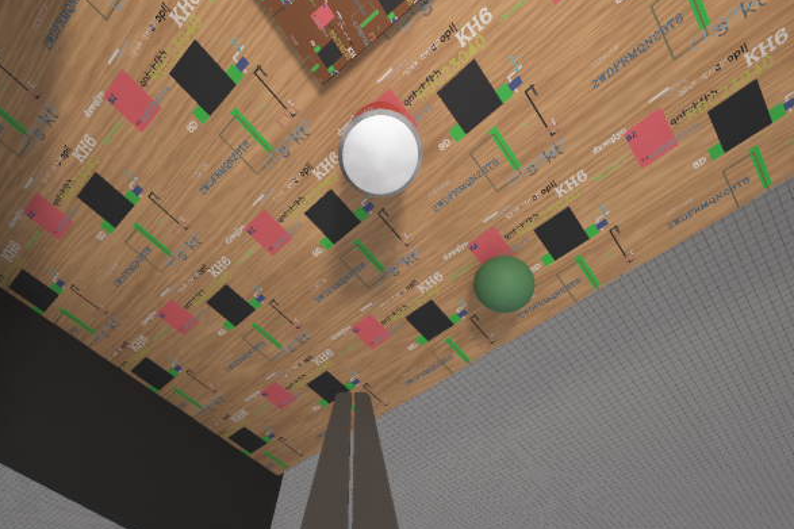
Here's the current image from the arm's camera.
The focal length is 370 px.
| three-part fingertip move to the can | 0.7 inches right, 1.3 inches up, 8.4 inches forward |
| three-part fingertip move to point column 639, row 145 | 11.5 inches right, 0.7 inches up, 12.7 inches forward |
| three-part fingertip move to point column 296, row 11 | 2.2 inches left, 5.2 inches up, 13.0 inches forward |
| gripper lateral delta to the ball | 6.2 inches right |
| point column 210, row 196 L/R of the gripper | left |
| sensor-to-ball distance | 15.9 inches |
